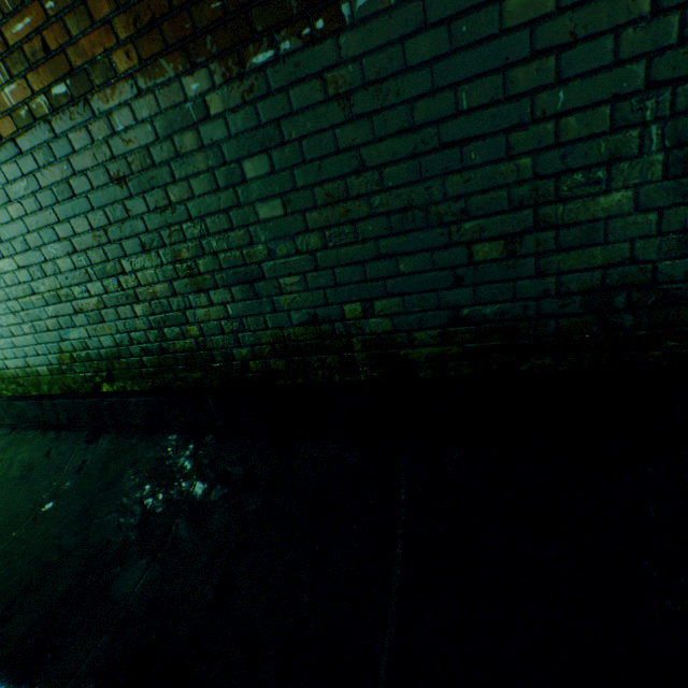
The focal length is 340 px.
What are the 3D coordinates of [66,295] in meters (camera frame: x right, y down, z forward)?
(-1.90, -0.33, 2.35)

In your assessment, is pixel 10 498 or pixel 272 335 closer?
pixel 272 335

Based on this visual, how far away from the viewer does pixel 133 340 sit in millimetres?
2346

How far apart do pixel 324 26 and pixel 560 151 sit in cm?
96

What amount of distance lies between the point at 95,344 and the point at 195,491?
4.46ft

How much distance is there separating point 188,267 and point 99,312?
0.90m

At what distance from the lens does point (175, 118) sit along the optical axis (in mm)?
1572

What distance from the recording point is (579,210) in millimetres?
1270

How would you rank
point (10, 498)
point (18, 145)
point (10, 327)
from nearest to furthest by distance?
1. point (18, 145)
2. point (10, 498)
3. point (10, 327)

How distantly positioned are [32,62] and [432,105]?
6.28 feet

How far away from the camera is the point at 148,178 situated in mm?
1756

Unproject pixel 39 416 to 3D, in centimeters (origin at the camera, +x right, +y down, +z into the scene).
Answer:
(-266, 63, 300)

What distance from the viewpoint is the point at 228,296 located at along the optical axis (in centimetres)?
194

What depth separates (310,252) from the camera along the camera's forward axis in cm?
167

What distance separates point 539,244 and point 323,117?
1002 millimetres

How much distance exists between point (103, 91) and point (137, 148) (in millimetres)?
258

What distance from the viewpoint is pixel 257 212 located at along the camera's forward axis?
1.66 metres

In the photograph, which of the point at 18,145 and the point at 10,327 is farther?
the point at 10,327

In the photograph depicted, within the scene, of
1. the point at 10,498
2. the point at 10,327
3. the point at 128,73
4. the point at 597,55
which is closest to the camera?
the point at 597,55

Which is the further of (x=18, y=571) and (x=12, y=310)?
(x=12, y=310)

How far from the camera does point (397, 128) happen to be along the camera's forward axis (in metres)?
1.33

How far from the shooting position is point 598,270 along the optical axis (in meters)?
1.34

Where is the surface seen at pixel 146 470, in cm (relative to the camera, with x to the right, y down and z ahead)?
(-128, 82, 224)
